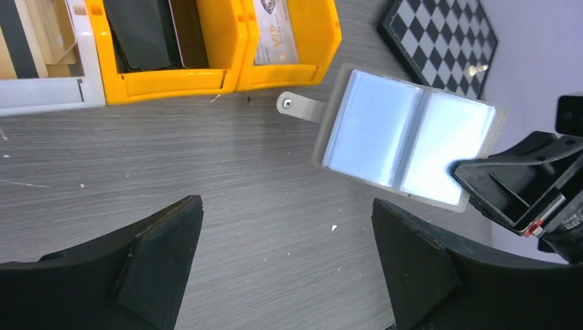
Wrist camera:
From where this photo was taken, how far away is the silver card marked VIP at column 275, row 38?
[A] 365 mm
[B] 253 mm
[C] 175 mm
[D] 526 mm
A
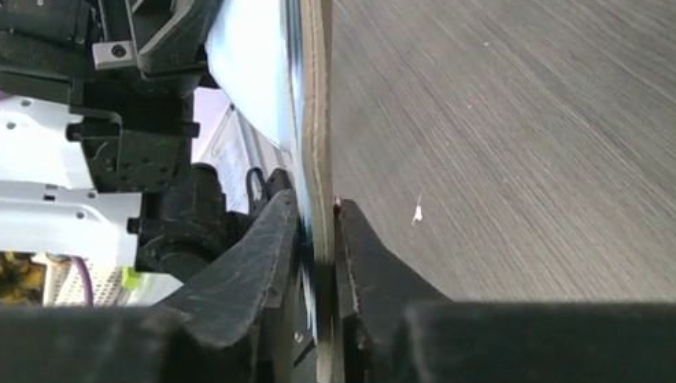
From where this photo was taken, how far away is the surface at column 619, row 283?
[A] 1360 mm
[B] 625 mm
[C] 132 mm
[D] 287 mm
D
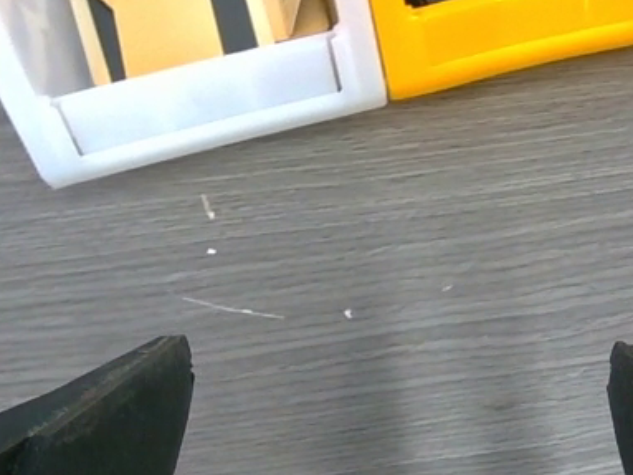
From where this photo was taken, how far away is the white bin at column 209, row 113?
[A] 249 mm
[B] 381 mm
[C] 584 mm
A
